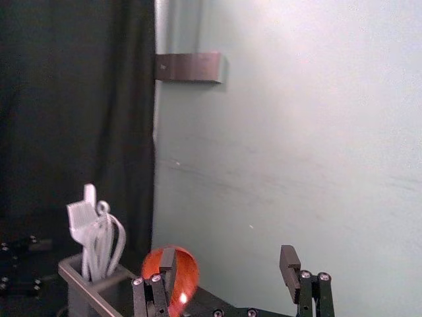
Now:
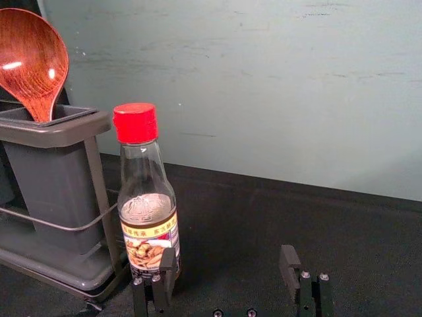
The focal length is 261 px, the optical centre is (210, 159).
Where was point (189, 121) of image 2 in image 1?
[257, 244]
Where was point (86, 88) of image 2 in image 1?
[172, 189]
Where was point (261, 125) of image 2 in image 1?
[331, 270]
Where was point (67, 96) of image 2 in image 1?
[154, 192]
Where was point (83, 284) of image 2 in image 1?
out of view
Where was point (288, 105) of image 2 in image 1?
[363, 260]
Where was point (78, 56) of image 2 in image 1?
[172, 164]
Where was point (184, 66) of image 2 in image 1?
[263, 196]
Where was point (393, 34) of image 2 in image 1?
out of view
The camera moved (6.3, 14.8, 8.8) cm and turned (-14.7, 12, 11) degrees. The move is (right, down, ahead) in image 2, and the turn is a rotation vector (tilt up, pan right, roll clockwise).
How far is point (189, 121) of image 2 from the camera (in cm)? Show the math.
Match in image 1: (257, 244)
Lens distortion: small
Corrected for the turn = (257, 244) rotated by (14.7, -12, -11) degrees = (209, 169)
Disparity in y = 169 - 121 = 48 px
Pixels from centre = 169 - 159 = 10 px
Depth = (focal length * move down - pixels from centre * move ahead) / disparity = (261 * 14.8 - 10 * 8.8) / 48 = (3862.8 - 88) / 48 = 3774.8 / 48 = 78.6 cm
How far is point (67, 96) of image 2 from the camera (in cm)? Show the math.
Match in image 1: (154, 192)
Lens distortion: small
Corrected for the turn = (154, 192) rotated by (14.7, -12, -11) degrees = (95, 141)
Disparity in y = 141 - 96 = 45 px
Pixels from centre = 141 - 159 = -18 px
Depth = (focal length * move down - pixels from centre * move ahead) / disparity = (261 * 14.8 - (-18) * 8.8) / 45 = (3862.8 - (-158.4)) / 45 = 4021.2 / 45 = 89.4 cm
